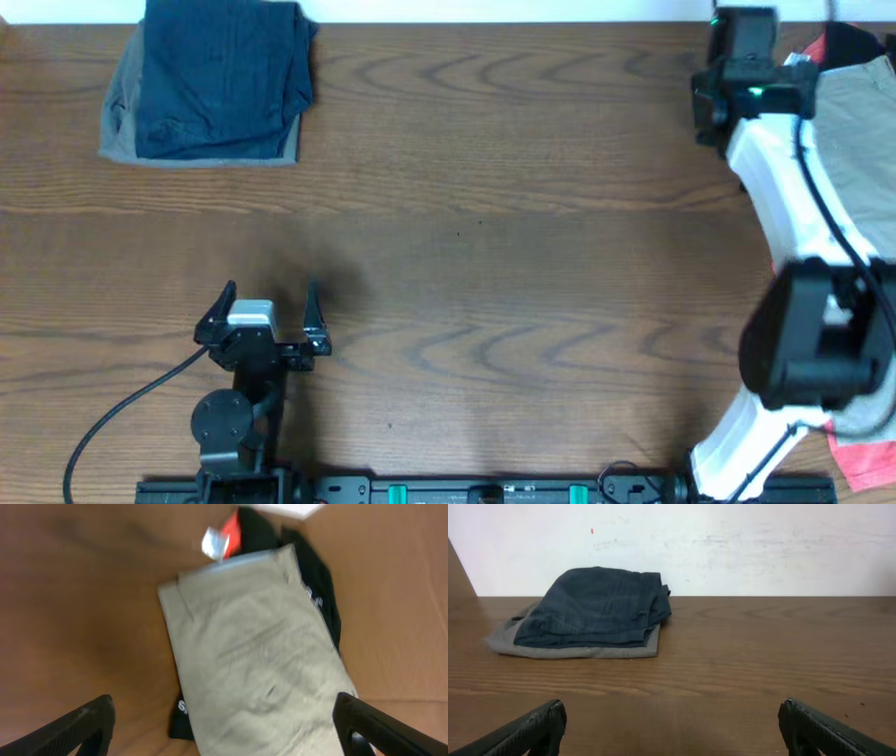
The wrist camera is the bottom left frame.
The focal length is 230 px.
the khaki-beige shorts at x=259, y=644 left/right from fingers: right by 5 centimeters
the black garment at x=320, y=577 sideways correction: right by 18 centimeters
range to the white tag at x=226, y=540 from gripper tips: 30 centimeters
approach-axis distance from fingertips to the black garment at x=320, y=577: 35 centimeters
